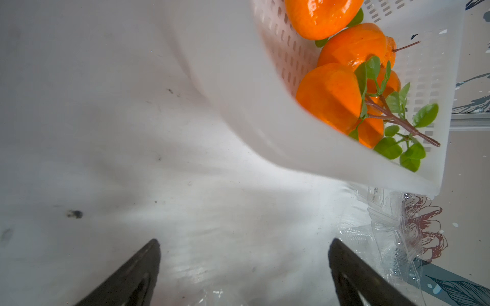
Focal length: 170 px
1. how far forward along the gripper's pointing direction is the larger orange seen at x=329, y=93 relative to the finger tips
I need it in cm. Roughly is fine.
8 centimetres.
2. How far sideways must you move the gripper to be aligned with the larger orange seen at x=329, y=93 (cm)? Roughly is fine.
Right: 7 centimetres.
3. vertical offset of the larger orange seen at x=329, y=93 from the tool axis in the gripper's frame (cm)? Roughly is fine.
Up: 6 centimetres.
